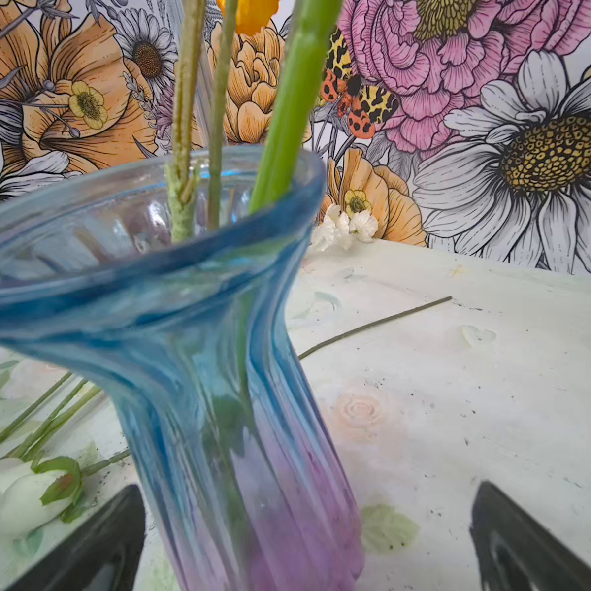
measured fingertip distance to the blue vase near (112, 290) ... 2.9 in.
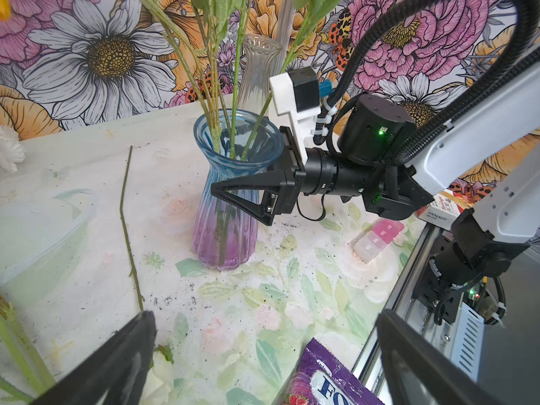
measured fingertip distance to the stem near (134, 273) ... 12.9 in.
